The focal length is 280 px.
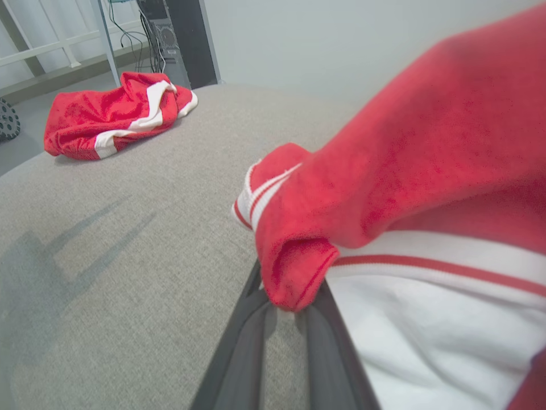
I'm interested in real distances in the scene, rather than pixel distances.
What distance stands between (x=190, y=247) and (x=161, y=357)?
82 mm

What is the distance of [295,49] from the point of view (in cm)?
74.4

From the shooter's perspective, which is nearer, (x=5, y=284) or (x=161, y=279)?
(x=161, y=279)

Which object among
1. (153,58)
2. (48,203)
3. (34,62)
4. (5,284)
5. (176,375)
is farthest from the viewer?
(34,62)

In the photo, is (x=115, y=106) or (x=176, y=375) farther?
(x=115, y=106)

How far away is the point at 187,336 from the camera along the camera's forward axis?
0.168 metres

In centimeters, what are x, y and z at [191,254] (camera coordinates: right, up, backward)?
(-6.2, -3.8, -21.4)

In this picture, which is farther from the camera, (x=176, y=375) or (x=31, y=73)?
(x=31, y=73)

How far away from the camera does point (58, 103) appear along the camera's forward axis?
368 millimetres

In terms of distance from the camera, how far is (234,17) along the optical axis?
820 mm

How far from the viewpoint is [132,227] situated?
0.822 feet

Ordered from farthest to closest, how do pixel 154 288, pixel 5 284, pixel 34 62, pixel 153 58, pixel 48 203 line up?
pixel 34 62 → pixel 153 58 → pixel 48 203 → pixel 5 284 → pixel 154 288

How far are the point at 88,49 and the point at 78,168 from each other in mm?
2153

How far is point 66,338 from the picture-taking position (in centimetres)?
18.7

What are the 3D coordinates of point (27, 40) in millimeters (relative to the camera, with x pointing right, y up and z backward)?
(-1451, 969, -1708)

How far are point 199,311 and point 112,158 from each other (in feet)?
0.864

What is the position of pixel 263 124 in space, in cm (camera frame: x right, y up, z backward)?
(-1.3, 10.4, -37.7)

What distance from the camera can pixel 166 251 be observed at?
22.1 cm

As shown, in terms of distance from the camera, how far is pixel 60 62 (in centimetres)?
198.7

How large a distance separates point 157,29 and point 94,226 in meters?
1.422

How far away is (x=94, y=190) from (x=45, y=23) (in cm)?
215.4

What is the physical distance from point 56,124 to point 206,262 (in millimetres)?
306

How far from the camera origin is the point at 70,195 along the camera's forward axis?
0.309 meters
